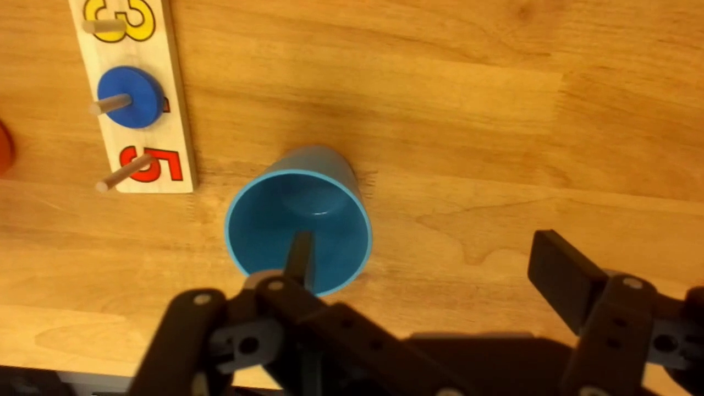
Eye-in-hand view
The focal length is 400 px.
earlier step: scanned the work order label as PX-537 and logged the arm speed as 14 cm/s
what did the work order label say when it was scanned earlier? the work order label was scanned as PX-537.
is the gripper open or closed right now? it's open
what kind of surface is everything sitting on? a light wood-grain tabletop
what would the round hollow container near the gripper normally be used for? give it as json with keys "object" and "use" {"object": "cup", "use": "holding drinks"}
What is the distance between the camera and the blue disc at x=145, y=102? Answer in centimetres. 25.1
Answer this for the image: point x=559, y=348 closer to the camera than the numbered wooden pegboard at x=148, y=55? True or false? true
